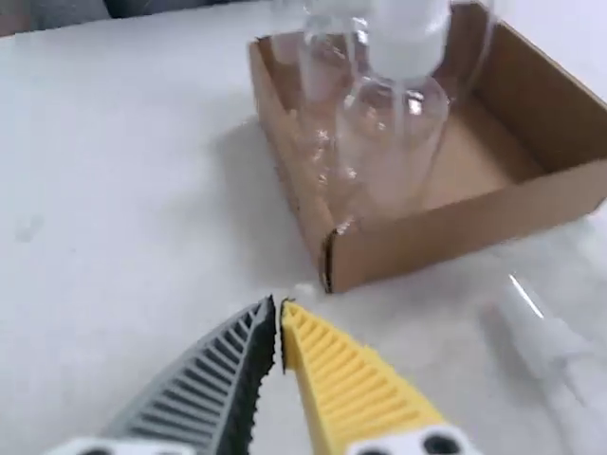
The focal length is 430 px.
Which one is more distant from the lens: pixel column 9, row 134 or pixel column 414, row 108?
pixel column 9, row 134
Pixel column 135, row 121 closer than 25 centimetres to the lens?
no
How far off is pixel column 10, row 411 from whoever took this picture?
18.8 centimetres
Tell me: pixel column 247, row 197 or pixel column 551, row 301, which is nearer the camera?
pixel column 551, row 301
Range to pixel column 514, row 347?
19.9 centimetres
